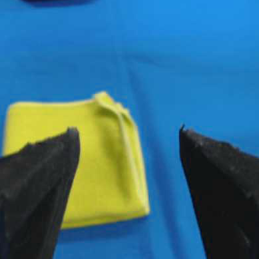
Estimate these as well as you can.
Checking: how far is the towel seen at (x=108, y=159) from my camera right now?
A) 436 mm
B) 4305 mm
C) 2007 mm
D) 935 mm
A
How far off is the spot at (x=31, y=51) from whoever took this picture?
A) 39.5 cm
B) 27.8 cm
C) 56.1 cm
C
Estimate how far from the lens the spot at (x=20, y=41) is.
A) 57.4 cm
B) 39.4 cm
A
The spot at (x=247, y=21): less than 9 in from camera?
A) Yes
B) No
B
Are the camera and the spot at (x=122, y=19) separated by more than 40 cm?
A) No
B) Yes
B
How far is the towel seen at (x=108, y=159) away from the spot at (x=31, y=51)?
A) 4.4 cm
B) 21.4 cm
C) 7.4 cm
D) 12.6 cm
B
